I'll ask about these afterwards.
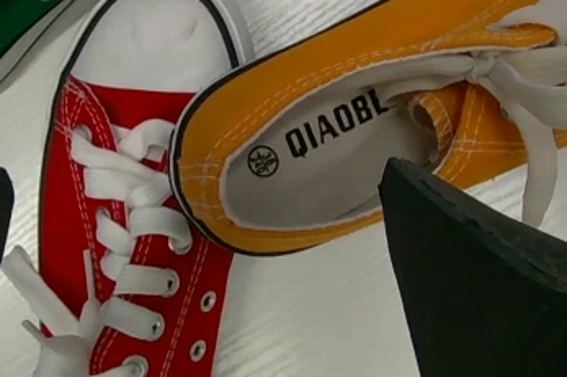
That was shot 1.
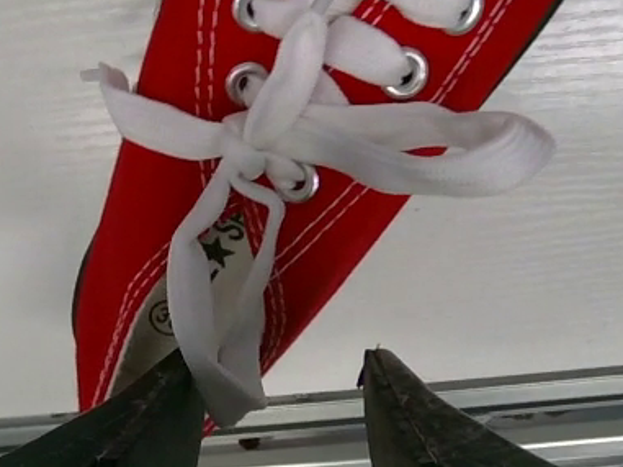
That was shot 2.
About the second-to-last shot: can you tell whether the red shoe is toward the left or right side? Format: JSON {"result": "left"}
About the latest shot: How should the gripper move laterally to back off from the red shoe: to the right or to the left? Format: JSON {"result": "left"}
